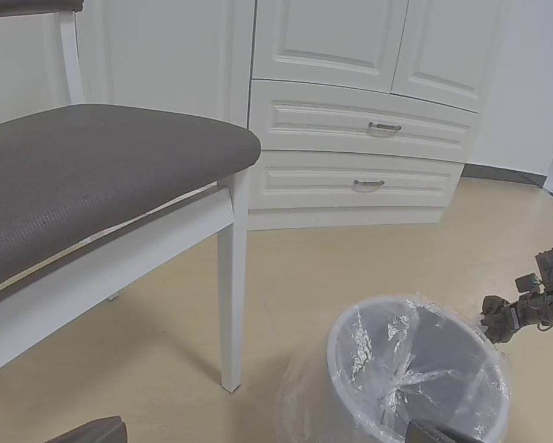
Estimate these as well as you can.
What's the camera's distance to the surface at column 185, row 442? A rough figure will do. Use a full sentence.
The distance between the lens and the surface at column 185, row 442 is 40 cm.
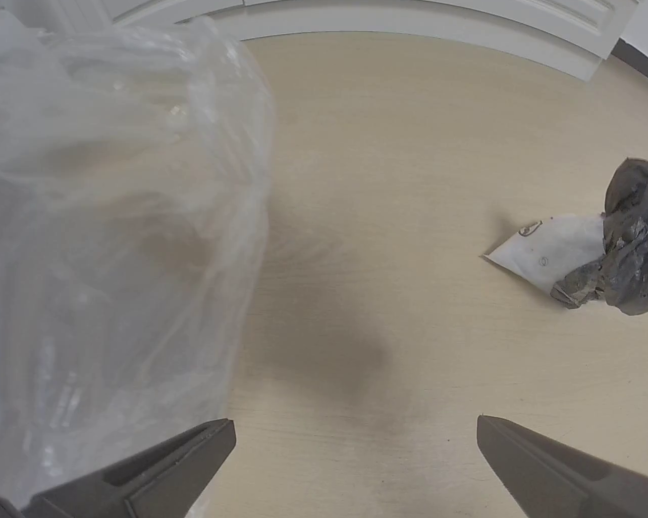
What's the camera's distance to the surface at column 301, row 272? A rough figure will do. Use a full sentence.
The distance between the lens and the surface at column 301, row 272 is 25 cm.
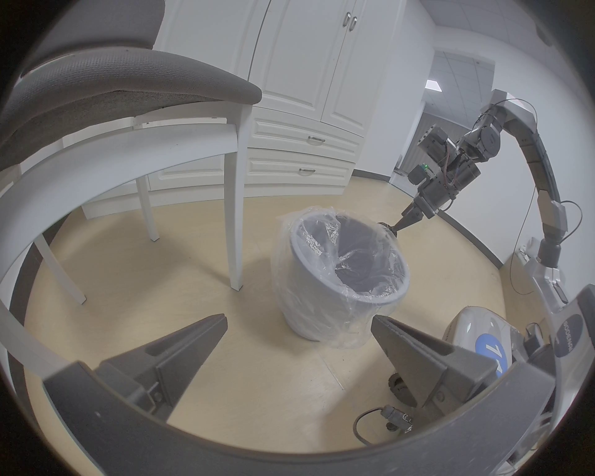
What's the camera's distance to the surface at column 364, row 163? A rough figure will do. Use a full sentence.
The distance between the lens and the surface at column 364, row 163 is 183 cm.
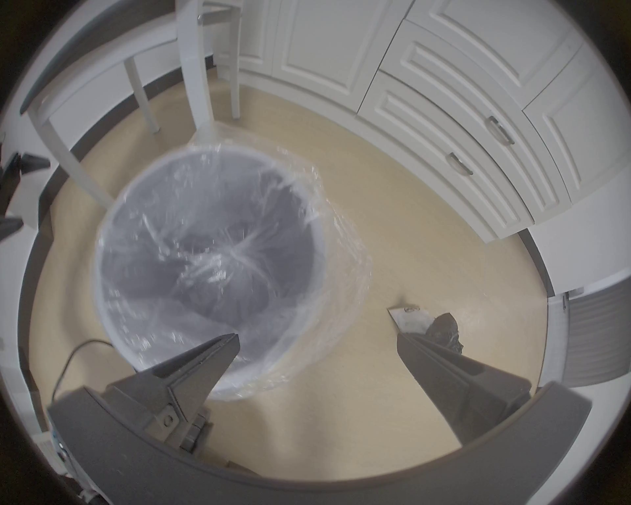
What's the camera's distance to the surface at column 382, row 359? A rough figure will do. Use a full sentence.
The distance between the lens and the surface at column 382, row 359 is 35 cm.
